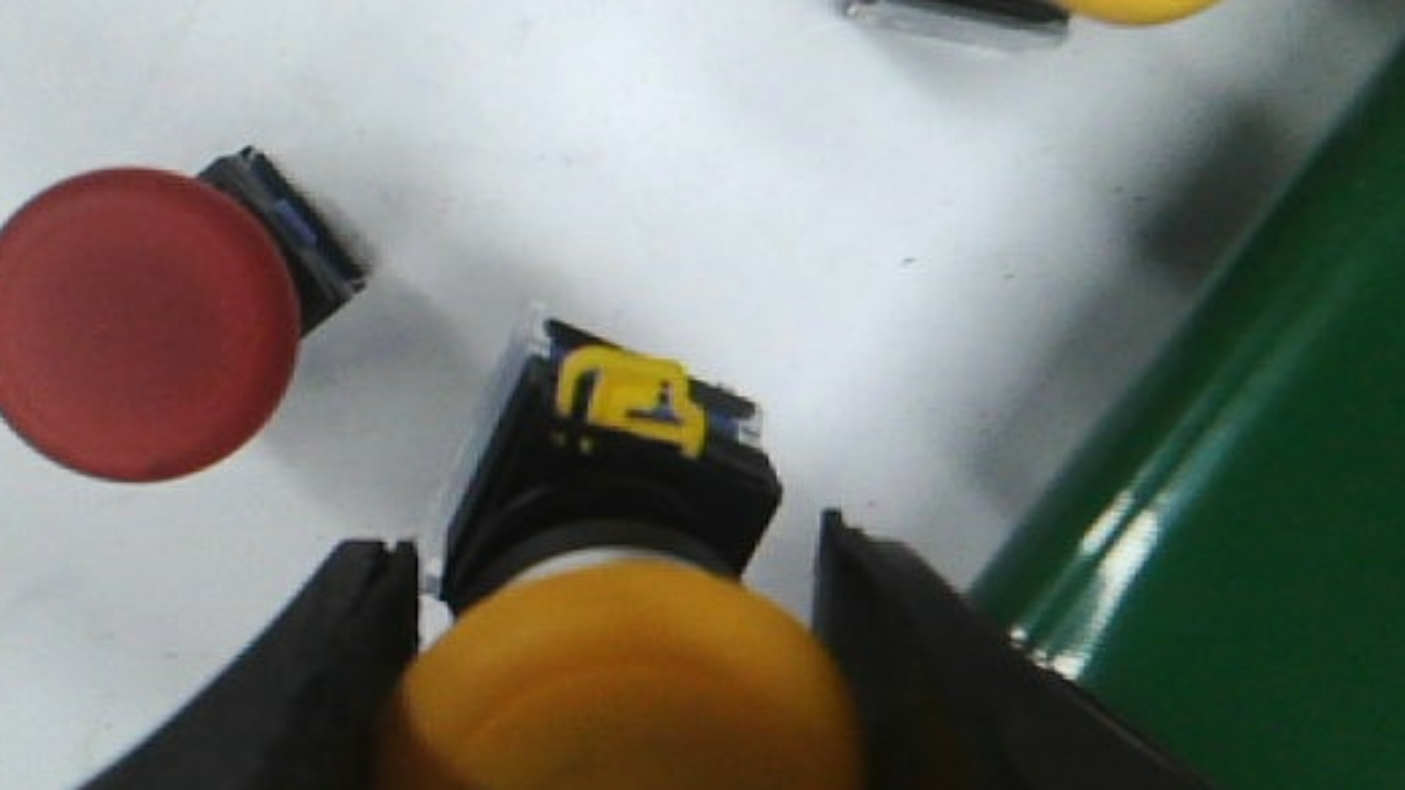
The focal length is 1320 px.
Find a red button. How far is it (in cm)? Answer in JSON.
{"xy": [133, 319], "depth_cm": 15.9}
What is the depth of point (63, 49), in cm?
22.6
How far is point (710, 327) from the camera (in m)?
0.245
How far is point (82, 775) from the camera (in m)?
0.242
